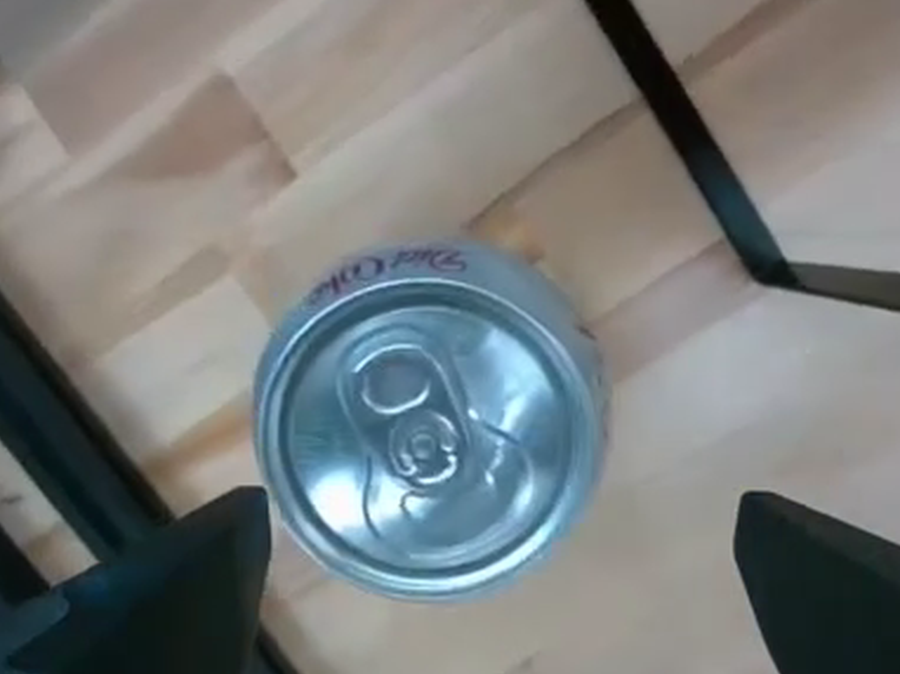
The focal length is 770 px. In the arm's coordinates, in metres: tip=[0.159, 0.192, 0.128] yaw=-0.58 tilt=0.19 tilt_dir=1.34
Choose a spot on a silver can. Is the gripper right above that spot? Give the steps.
Silver can: pixel (432, 385)
Going straight down, the gripper lands at: (504, 491)
Offset right in the picture: about -0.012 m
Offset up in the picture: about 0.018 m
Picture right, in the arm's axes = (cos(yaw), sin(yaw)) = (cos(-0.58), sin(-0.58)) = (0.836, -0.548)
Picture up, in the arm's axes = (-sin(yaw), cos(yaw)) = (0.548, 0.836)
Move = offset right * picture right + offset up * picture up = -0.012 * (0.836, -0.548) + 0.018 * (0.548, 0.836) = (0.000, 0.022) m
New position = tip + move = (0.159, 0.192) + (0.000, 0.022) = (0.159, 0.214) m
Distance to move = sqrt(0.000^2 + 0.022^2) = 0.022 m
Lined up (within 0.02 m)? 0.022 >= 0.02, so no
